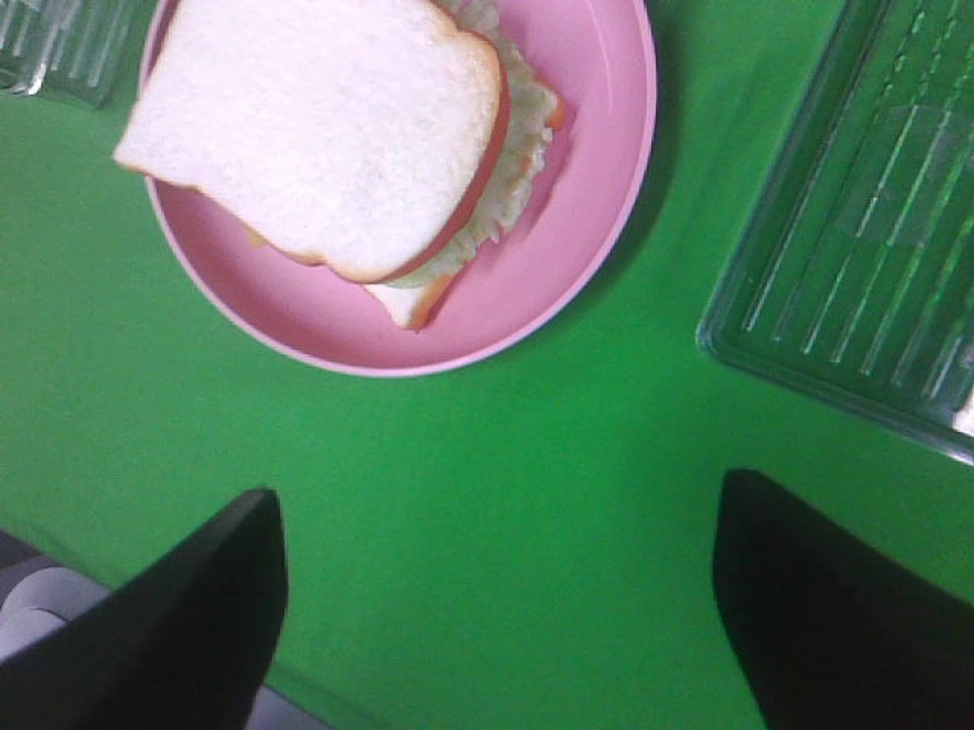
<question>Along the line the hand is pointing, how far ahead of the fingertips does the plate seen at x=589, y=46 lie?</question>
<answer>about 21.0 cm</answer>
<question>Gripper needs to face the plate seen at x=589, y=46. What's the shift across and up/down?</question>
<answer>right 4.3 cm / up 7.2 cm</answer>
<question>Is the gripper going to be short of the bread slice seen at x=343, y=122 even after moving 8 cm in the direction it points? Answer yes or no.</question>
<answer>yes</answer>
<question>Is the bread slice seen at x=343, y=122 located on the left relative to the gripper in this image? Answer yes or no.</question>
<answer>yes</answer>
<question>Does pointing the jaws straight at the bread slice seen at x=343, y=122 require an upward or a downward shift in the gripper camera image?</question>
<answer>up</answer>
